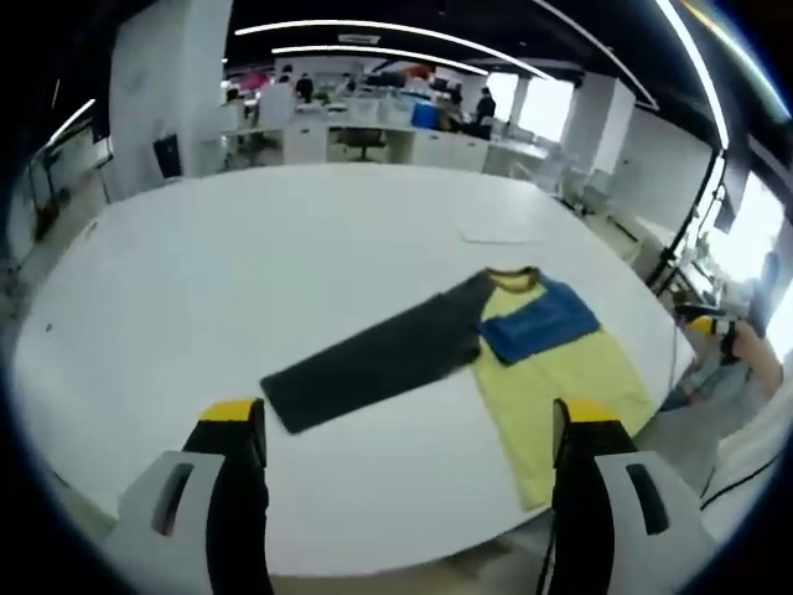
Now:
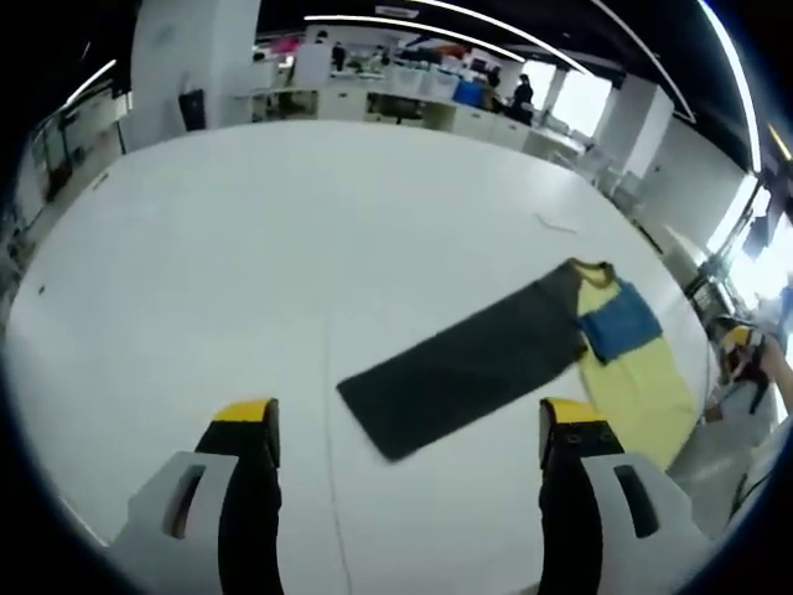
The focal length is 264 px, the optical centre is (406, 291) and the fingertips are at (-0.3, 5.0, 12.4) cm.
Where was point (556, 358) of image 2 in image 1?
[447, 360]
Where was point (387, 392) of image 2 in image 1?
[295, 385]
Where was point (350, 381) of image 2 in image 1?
[270, 378]
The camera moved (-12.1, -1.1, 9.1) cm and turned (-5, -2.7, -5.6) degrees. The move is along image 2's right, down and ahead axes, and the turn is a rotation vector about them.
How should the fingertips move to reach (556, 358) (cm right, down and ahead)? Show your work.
In image 1: (447, 360)
Lens distortion: too large to triangulate
Depth by eye ≈ 28.9 cm
Right of the camera ≈ 19.2 cm
Down from the camera ≈ 8.7 cm
Offset = (right, down, depth) - fingertips = (19.2, 8.7, 28.9) - (-0.3, 5.0, 12.4) = (19.5, 3.7, 16.5) cm
Would closing now pinch that exact spot? no
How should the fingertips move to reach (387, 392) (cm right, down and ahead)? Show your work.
In image 1: (295, 385)
Lens distortion: too large to triangulate
Depth by eye ≈ 22.9 cm
Right of the camera ≈ -1.8 cm
Down from the camera ≈ 9.3 cm
Offset = (right, down, depth) - fingertips = (-1.8, 9.3, 22.9) - (-0.3, 5.0, 12.4) = (-1.5, 4.3, 10.5) cm
Would closing now pinch that exact spot? no
